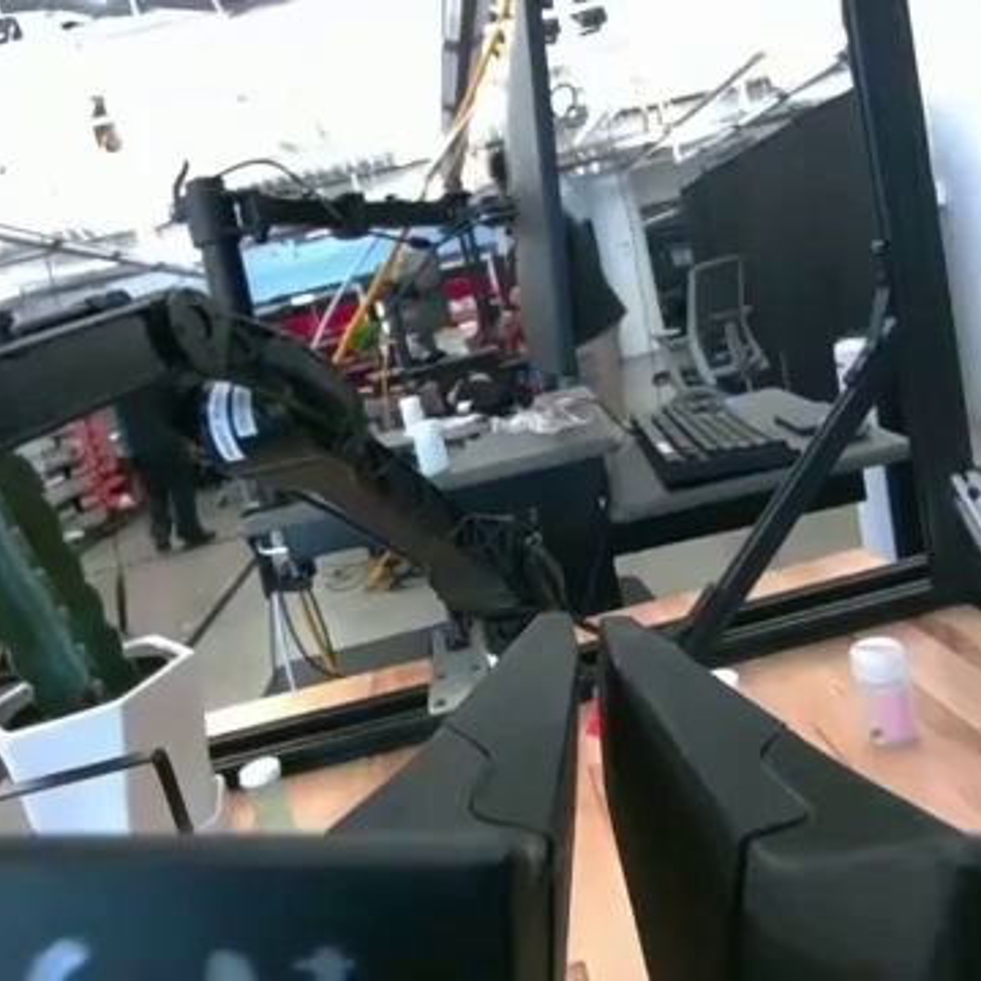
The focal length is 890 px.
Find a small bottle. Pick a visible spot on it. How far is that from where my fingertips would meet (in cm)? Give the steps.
Where the fingertips would meet: pixel (588, 653), depth ≈ 11.0 cm
Small bottle: pixel (876, 655), depth ≈ 54.7 cm
Forward = object depth - fingertip depth = 54.7 - 11.0 = 43.7 cm
Right of the fingertips ≈ 21.9 cm
Down from the fingertips ≈ 7.8 cm
Distance = √(forward² + right² + down²) = √(43.7² + 21.9² + 7.8²) = 49.5 cm
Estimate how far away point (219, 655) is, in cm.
315.2
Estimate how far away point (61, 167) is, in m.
3.846
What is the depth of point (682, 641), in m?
0.700
